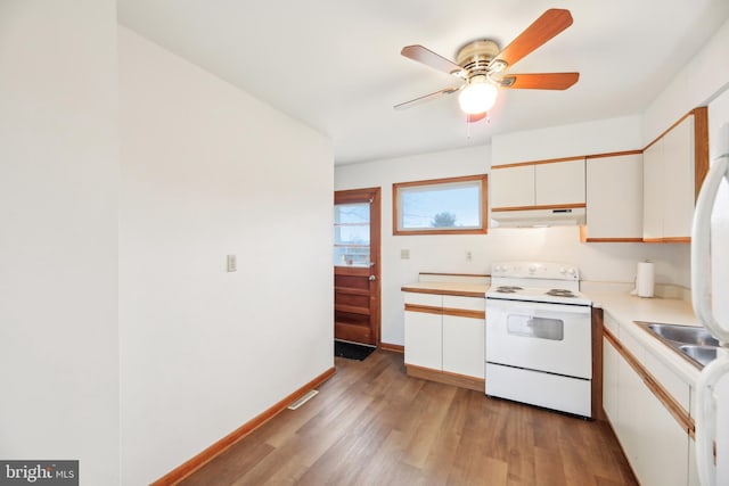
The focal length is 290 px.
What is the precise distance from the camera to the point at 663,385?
1259 millimetres

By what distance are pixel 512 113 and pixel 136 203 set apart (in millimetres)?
2660

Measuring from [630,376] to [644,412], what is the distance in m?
0.23

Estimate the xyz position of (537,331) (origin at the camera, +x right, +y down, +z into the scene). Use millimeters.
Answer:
(1402, 722, 2365)

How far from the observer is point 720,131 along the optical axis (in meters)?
0.74

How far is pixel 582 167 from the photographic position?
8.29 feet

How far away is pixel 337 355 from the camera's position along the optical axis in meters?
3.52

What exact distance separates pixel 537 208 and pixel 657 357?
5.39 ft

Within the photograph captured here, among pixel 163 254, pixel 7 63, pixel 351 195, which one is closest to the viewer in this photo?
pixel 7 63

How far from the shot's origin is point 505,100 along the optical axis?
85.0 inches

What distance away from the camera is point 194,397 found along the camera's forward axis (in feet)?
5.70

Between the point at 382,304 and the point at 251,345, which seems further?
the point at 382,304

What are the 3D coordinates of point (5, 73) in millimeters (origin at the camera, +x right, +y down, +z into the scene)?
(-949, -448, 769)

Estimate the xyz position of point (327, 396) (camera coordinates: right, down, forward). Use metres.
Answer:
(-0.33, 1.36, 2.57)

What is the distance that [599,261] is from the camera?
267 centimetres

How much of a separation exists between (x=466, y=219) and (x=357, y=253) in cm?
146

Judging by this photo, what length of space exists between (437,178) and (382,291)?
1.57m

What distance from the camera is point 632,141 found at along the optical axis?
2.42 metres

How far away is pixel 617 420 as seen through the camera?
183 cm

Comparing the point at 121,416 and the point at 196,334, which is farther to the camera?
the point at 196,334

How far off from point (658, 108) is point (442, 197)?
1.87 m

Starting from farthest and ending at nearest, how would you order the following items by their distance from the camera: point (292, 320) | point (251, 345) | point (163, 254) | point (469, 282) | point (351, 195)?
point (351, 195)
point (469, 282)
point (292, 320)
point (251, 345)
point (163, 254)

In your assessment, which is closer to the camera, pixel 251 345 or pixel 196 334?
pixel 196 334
